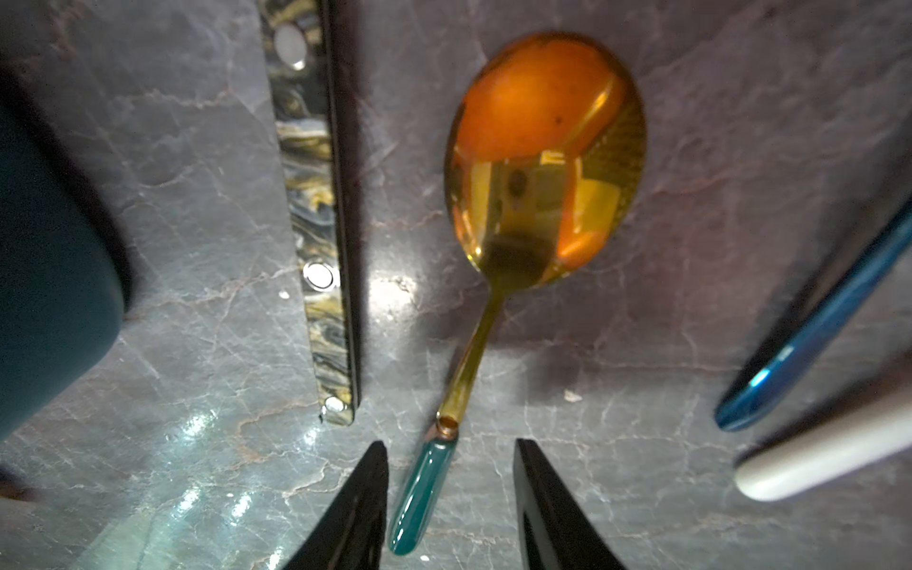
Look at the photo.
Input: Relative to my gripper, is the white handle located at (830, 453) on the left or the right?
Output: right
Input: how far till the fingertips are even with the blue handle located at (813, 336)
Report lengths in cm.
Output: 0.5
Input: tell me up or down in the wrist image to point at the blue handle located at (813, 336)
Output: up
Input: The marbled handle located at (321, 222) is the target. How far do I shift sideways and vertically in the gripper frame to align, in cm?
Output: 3.1 left and 6.5 up
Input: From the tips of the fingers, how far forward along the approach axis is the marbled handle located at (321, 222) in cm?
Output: 1.0
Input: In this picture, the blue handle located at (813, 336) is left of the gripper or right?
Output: right
